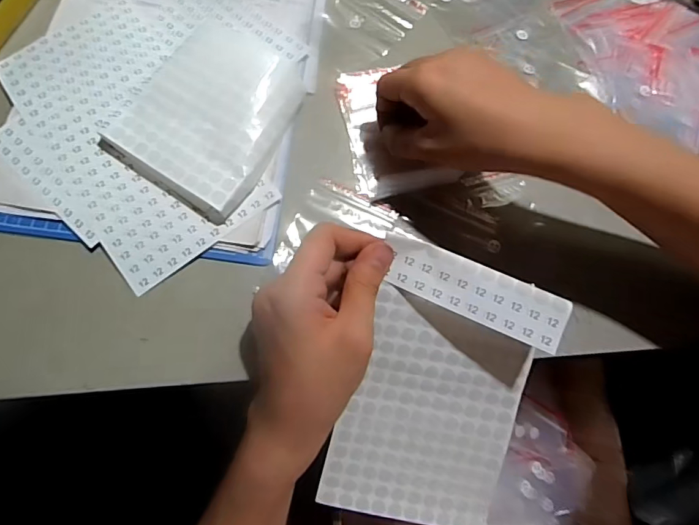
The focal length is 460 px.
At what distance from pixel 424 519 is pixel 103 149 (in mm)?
358

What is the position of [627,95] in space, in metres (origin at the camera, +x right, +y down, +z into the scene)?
(0.235, -0.143, 0.392)

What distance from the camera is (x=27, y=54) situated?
0.349 metres

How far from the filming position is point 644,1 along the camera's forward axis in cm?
42.5

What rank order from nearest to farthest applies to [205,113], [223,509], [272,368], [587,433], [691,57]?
1. [272,368]
2. [223,509]
3. [205,113]
4. [691,57]
5. [587,433]

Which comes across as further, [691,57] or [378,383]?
[691,57]

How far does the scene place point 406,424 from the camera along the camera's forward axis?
1.107 feet

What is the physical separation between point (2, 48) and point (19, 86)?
55 millimetres

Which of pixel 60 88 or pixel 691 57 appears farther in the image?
pixel 691 57

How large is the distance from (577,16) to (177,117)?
0.362 m

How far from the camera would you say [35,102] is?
33.9 centimetres

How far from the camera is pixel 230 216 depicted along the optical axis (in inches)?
13.06

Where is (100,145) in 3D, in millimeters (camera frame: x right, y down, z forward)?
(-190, -90, 337)

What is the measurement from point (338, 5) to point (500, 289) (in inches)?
11.16

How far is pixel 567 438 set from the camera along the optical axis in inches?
18.14

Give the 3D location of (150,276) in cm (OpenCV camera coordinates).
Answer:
(-14.1, 0.8, 32.3)

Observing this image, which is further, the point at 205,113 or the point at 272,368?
the point at 205,113

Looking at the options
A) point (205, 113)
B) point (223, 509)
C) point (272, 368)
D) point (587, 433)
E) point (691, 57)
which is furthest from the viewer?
point (587, 433)

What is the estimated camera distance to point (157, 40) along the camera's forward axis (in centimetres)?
36.3

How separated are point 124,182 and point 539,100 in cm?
29.0

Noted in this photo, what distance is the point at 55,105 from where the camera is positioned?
13.41 inches

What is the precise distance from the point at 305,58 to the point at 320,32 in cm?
3.2

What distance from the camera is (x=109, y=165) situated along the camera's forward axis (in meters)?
0.334
